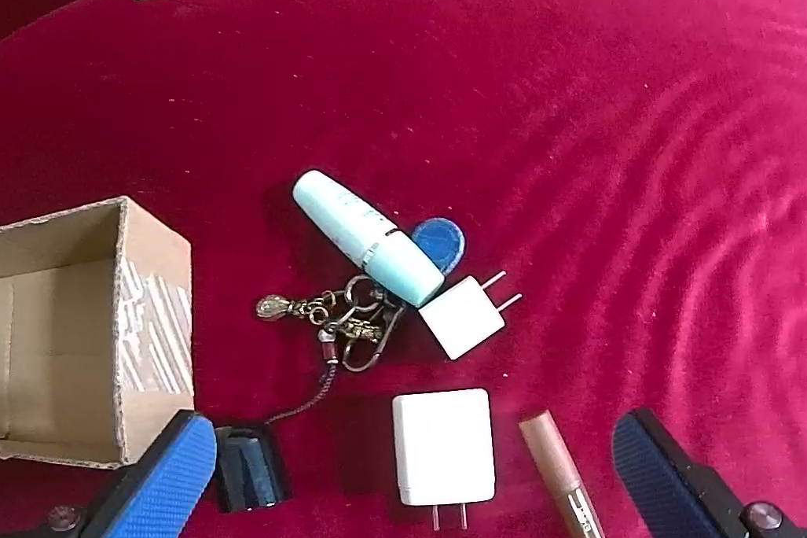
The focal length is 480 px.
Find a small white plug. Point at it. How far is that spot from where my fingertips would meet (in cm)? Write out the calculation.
Where the fingertips would meet: at (423, 404), depth: about 12.9 cm
Small white plug: at (464, 315), depth: about 21.0 cm
Ahead = object depth - fingertip depth = 21.0 - 12.9 = 8.1 cm
Right of the fingertips: about 1.8 cm
Down from the fingertips: about -1.7 cm
Straight-line distance = sqrt(ahead^2 + right^2 + down^2) = sqrt(8.1^2 + 1.8^2 + (-1.7)^2) = 8.5 cm
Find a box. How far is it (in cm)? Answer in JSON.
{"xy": [71, 365], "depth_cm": 22.5}
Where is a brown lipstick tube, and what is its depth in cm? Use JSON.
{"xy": [542, 436], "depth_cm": 20.7}
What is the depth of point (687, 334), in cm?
22.9
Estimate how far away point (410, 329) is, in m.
0.234
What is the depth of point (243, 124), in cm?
26.2
